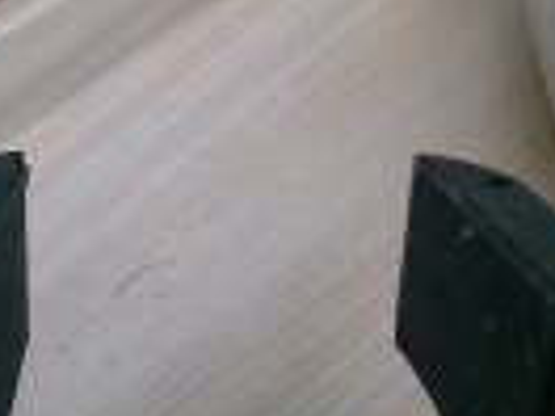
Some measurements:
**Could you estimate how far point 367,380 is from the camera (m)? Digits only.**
0.148

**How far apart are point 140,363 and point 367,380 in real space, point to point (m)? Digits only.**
0.037

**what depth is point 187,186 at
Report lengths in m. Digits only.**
0.167

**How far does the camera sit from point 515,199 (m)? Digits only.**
0.096

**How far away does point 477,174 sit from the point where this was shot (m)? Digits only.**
0.101

